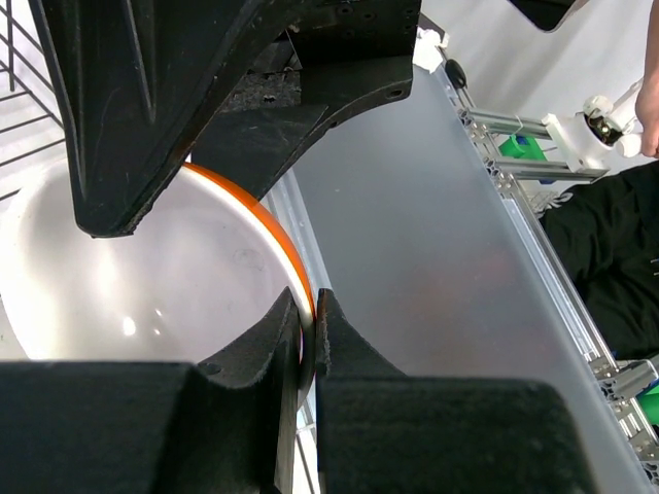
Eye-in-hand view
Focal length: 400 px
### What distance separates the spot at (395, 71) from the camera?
Estimated at 0.162 m.

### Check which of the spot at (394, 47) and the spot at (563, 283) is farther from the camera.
The spot at (563, 283), I'd say.

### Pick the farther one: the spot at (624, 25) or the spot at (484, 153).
The spot at (624, 25) sits farther back.

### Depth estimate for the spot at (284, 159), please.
Estimated at 0.165 m.

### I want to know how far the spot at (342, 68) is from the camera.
Roughly 0.156 m.

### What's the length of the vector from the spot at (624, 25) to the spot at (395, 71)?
Roughly 1.241 m in a straight line.

